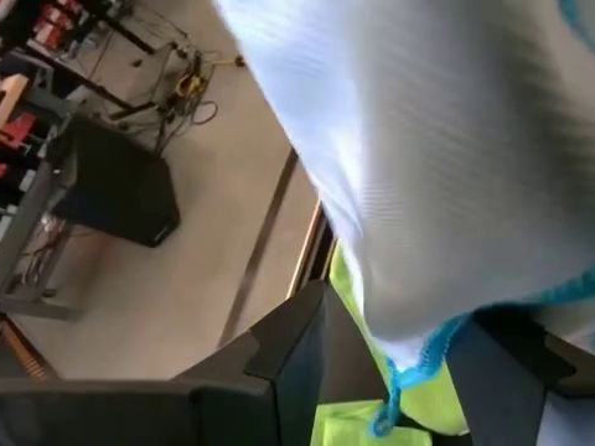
lateral and vertical fingertip move to the lime green towel at pixel (345, 419): left: 0.01 m and down: 0.22 m
the lime green towel at pixel (345, 419) forward distance from tips along the gripper's axis: 0.18 m
